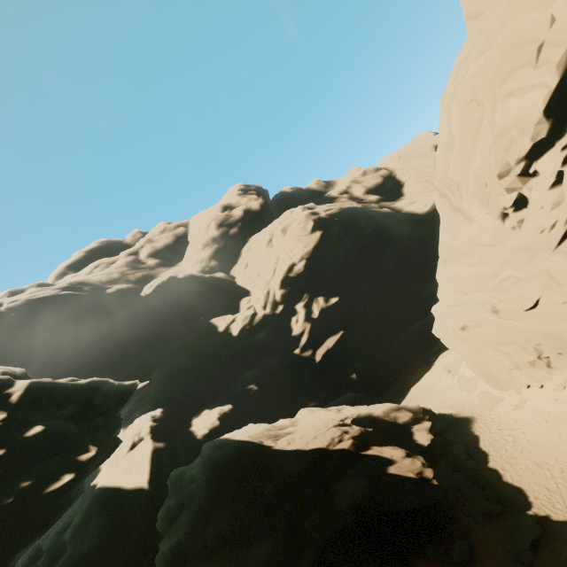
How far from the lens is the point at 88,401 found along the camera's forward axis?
14180 mm

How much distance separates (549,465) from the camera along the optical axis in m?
15.0

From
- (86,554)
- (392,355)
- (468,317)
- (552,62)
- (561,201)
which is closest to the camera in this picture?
(552,62)

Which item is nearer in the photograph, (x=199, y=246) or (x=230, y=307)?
(x=230, y=307)

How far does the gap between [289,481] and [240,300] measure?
45.3 metres

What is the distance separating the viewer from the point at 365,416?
850 inches

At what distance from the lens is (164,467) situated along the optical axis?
34.4 meters

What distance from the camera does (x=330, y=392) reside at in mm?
44281

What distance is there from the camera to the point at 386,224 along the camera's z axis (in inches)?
2501

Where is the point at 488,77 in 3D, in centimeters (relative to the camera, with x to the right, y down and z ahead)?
(1310, -1316, 1811)

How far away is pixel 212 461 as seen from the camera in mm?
18609

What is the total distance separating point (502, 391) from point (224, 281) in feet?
177

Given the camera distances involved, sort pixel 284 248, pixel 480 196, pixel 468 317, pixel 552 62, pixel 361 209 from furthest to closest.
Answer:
1. pixel 361 209
2. pixel 284 248
3. pixel 468 317
4. pixel 480 196
5. pixel 552 62

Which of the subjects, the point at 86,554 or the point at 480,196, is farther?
the point at 86,554

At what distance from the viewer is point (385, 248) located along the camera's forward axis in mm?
59281

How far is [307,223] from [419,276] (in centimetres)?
2546

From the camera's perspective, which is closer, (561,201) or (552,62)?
(552,62)

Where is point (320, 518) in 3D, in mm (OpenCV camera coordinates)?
(1832, 11719, 14125)

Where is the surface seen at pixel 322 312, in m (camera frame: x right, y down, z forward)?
(7.16, 5.35, 52.69)

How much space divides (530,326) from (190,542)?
2553cm

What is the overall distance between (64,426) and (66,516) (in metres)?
22.7

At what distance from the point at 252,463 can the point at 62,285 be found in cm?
6769

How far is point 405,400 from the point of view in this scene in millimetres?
41812
